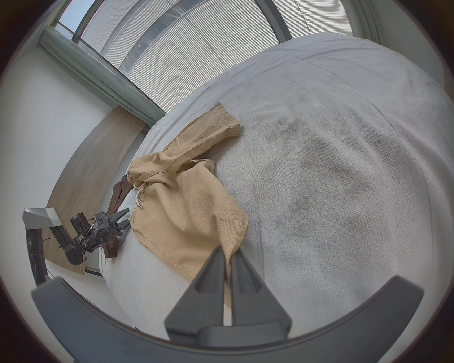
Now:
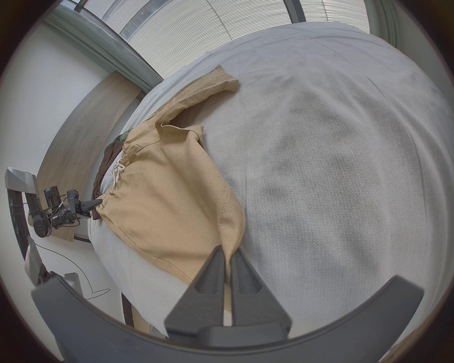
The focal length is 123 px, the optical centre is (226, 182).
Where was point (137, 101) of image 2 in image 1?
[142, 135]
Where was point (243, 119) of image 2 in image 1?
[251, 173]
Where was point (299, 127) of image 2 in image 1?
[311, 185]
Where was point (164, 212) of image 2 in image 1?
[182, 270]
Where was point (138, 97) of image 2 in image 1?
[143, 131]
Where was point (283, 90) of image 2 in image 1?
[290, 136]
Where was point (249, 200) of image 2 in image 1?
[265, 265]
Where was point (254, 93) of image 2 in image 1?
[259, 140]
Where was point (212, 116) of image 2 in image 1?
[219, 166]
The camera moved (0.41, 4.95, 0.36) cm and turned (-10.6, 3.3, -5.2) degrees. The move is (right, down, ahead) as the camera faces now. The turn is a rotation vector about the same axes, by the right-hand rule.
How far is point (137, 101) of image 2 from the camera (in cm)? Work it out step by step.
Match in image 1: (142, 135)
Lens distortion: too large to triangulate
Depth ≈ 96.6 cm
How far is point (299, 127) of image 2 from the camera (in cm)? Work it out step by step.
Match in image 1: (311, 185)
Lens distortion: too large to triangulate
Depth ≈ 11.7 cm
